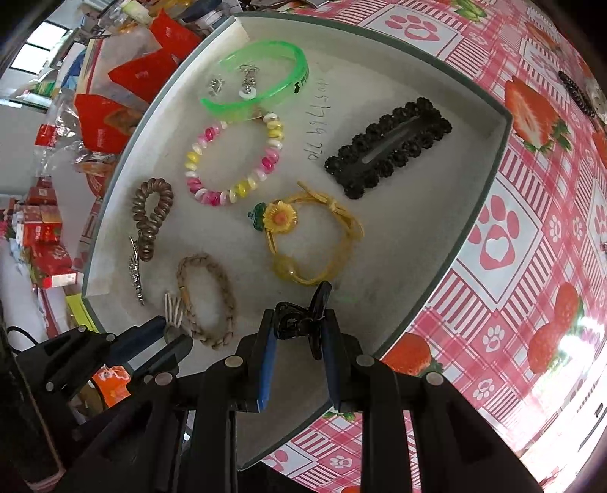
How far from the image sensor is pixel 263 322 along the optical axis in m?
0.104

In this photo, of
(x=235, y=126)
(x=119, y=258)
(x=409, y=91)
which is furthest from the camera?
(x=119, y=258)

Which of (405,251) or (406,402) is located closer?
(406,402)

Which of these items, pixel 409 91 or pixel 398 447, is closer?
pixel 398 447

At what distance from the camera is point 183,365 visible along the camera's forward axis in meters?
0.156

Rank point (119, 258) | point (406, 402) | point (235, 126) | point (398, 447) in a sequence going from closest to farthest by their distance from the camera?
1. point (398, 447)
2. point (406, 402)
3. point (235, 126)
4. point (119, 258)

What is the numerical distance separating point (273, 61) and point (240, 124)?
0.200ft

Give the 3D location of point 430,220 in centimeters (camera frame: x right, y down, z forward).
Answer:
(7.1, -2.1, 11.0)

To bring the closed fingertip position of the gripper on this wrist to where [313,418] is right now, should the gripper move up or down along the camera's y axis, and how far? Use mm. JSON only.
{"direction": "down", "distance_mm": 47}

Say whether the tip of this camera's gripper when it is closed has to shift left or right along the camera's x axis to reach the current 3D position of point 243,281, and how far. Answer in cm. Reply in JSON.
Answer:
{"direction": "left", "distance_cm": 3.4}

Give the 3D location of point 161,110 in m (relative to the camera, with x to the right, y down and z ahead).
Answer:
(-0.104, -0.113, 0.129)

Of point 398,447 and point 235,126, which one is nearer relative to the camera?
point 398,447

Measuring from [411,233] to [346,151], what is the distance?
0.183ft

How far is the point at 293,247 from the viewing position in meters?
0.130

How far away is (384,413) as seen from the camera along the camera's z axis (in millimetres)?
50

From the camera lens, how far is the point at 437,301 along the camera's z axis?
11.6cm

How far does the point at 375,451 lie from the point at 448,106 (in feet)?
0.548

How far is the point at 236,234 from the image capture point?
0.452ft

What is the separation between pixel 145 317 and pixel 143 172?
12.3 centimetres

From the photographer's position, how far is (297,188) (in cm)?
12.7

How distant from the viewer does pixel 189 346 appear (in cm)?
14.4

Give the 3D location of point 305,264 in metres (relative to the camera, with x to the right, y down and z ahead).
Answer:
(0.004, 0.003, 0.129)

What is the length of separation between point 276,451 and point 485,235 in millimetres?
224

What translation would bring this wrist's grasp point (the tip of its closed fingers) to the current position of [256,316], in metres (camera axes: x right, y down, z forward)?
(-0.026, -0.002, 0.008)

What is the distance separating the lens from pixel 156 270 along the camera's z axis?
0.157m

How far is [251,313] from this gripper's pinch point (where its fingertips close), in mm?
31

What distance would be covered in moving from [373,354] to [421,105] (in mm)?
138
